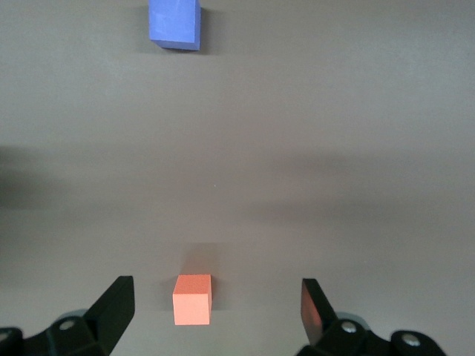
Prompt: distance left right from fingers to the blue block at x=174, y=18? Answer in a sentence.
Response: To line the gripper up with the blue block at x=174, y=18, it needs to move 7.2 centimetres left.

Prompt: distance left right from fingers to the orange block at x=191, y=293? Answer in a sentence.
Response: To line the gripper up with the orange block at x=191, y=293, it needs to move 6.8 centimetres left.

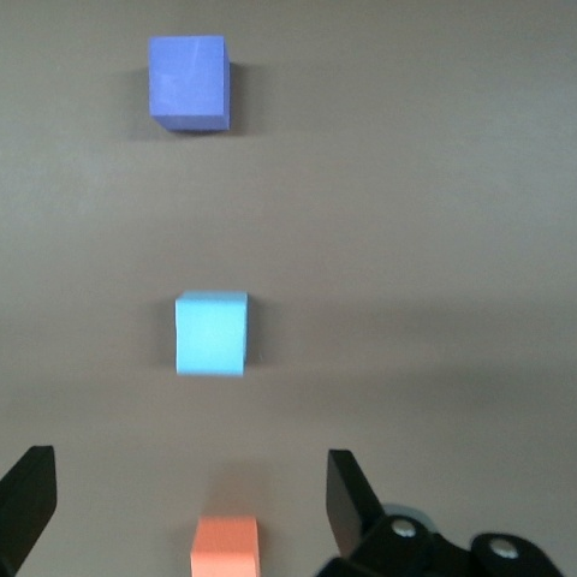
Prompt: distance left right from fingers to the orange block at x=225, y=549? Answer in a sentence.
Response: To line the gripper up with the orange block at x=225, y=549, it needs to move 1.2 centimetres right.

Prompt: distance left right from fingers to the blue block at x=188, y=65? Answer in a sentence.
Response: To line the gripper up with the blue block at x=188, y=65, it needs to move 1.7 centimetres left.

